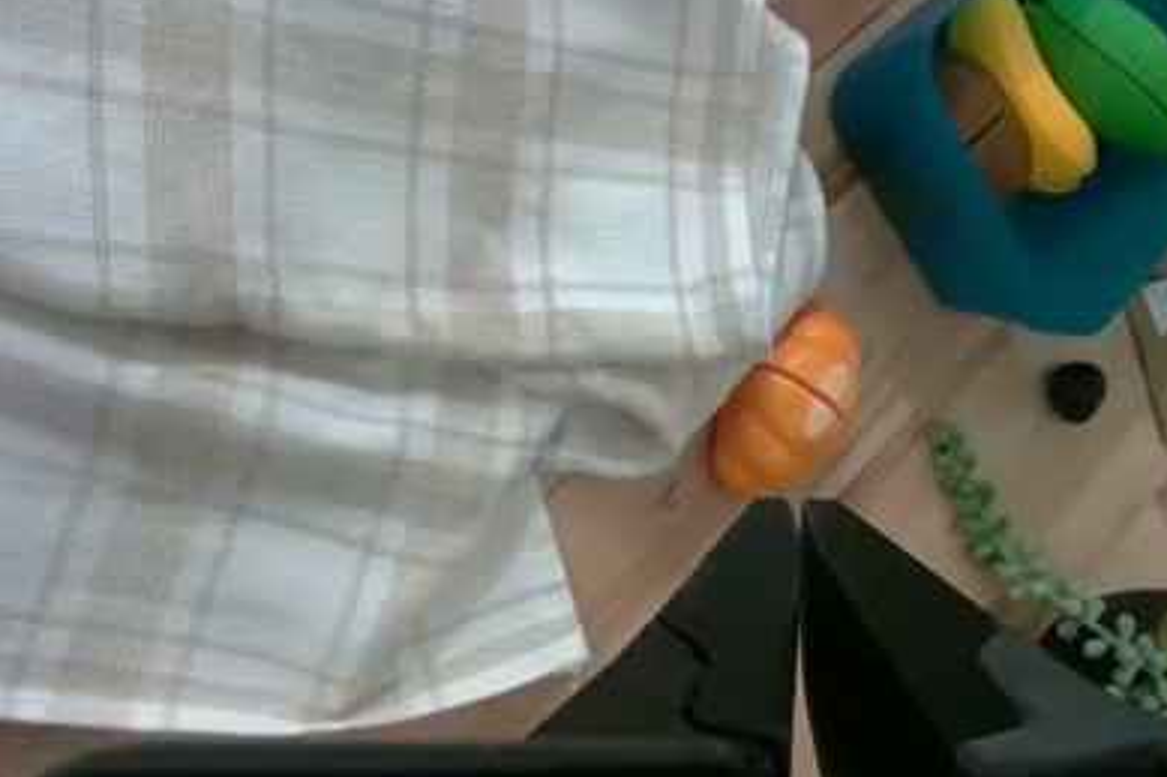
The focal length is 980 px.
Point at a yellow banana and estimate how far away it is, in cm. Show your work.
Position in the image: (994, 43)
Edges: (970, 1), (1078, 185)
Span in pixels = sqrt((1078 - 970)^2 + (185 - 1)^2) = 213 px
True span: about 8.5 cm
Distance = focal length * true span / span in pixels = 980 * 8.5 / 213 = 39.1 cm
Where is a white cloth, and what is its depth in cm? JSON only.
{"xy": [292, 205], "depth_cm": 25.4}
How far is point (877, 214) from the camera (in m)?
0.38
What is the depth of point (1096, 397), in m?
0.42
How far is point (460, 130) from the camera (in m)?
0.28
